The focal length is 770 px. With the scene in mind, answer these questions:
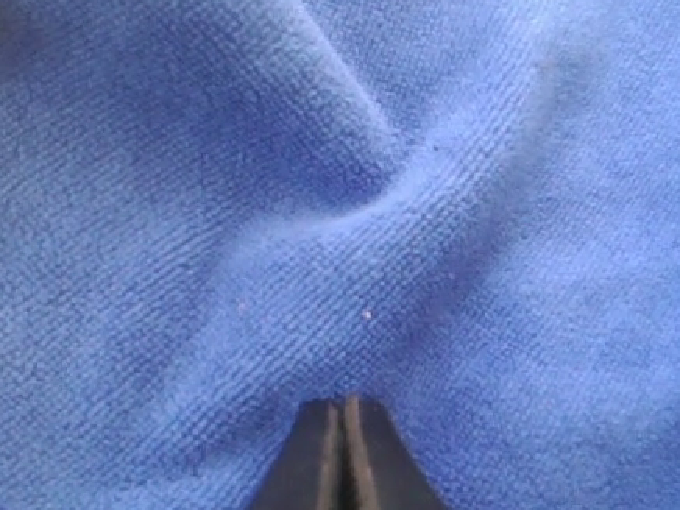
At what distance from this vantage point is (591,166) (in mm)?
140

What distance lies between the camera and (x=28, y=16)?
11.2 cm

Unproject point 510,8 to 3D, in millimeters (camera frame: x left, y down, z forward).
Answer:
(-31, -44, 138)

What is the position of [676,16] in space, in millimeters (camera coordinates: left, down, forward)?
(-66, -47, 153)

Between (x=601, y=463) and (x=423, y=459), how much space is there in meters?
0.03

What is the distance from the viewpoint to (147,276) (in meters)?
0.12

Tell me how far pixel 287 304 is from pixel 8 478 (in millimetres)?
46

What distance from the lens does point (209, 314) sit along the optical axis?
0.384 ft

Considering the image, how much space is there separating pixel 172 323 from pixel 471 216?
50mm

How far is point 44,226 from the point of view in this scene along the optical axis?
11.6 centimetres

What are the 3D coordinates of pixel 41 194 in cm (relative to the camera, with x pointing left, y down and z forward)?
(4.5, -0.9, 11.6)

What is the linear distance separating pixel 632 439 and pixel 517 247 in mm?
37

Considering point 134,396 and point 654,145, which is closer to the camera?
point 134,396

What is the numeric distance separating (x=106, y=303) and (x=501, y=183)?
66mm

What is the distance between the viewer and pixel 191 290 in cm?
11.8

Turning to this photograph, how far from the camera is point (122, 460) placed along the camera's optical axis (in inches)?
4.34

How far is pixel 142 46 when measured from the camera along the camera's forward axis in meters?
0.12

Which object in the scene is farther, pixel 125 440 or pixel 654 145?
pixel 654 145

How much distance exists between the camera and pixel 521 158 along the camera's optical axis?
0.13m

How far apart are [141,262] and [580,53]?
0.286 ft
